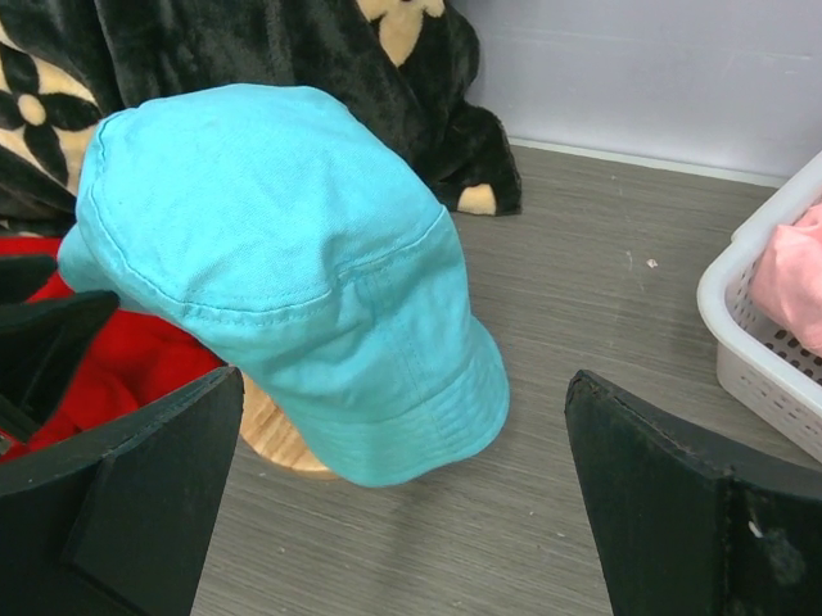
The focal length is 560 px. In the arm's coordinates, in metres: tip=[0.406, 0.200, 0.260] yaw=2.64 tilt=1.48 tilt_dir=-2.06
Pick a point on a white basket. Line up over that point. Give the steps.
White basket: pixel (808, 397)
Spot straight below the gripper: (449, 559)
Offset right in the image ~ 0.183 m
Offset up in the image ~ 0.049 m
Image right, in the arm's axes = (cos(yaw), sin(yaw)) = (cos(2.64), sin(2.64)) = (-0.877, 0.481)
Image up, in the arm's axes = (-sin(yaw), cos(yaw)) = (-0.481, -0.877)
Move = offset right * image right + offset up * image up = 0.183 * (-0.877, 0.481) + 0.049 * (-0.481, -0.877) = (-0.184, 0.045) m
Target = tip + move = (0.406, 0.200) + (-0.184, 0.045) = (0.222, 0.245) m
Distance to move = sqrt((-0.184)**2 + 0.045**2) = 0.189 m
Lined up already (within 0.02 m)? 0.189 >= 0.02, so no
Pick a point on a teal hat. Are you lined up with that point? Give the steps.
Teal hat: pixel (263, 231)
Spot straight below the gripper: (449, 559)
Offset right in the image ~ -0.053 m
Offset up in the image ~ 0.074 m
Image right, in the arm's axes = (cos(yaw), sin(yaw)) = (cos(2.64), sin(2.64)) = (-0.877, 0.481)
Image up, in the arm's axes = (-sin(yaw), cos(yaw)) = (-0.481, -0.877)
Move = offset right * image right + offset up * image up = -0.053 * (-0.877, 0.481) + 0.074 * (-0.481, -0.877) = (0.011, -0.090) m
Target = tip + move = (0.406, 0.200) + (0.011, -0.090) = (0.417, 0.110) m
Distance to move = sqrt(0.011**2 + (-0.090)**2) = 0.091 m
Lined up (within 0.02 m)? 0.091 >= 0.02, so no
